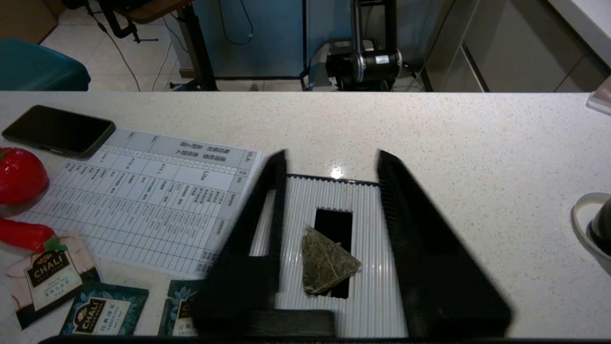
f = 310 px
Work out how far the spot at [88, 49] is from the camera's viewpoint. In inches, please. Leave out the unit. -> 86.5
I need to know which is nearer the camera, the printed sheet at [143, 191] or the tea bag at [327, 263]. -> tea bag
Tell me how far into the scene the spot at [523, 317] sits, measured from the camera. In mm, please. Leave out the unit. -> 346
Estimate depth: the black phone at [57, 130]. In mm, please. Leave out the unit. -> 513
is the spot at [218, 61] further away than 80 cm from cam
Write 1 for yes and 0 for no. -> 1
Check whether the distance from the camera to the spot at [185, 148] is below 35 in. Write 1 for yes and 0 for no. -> 1
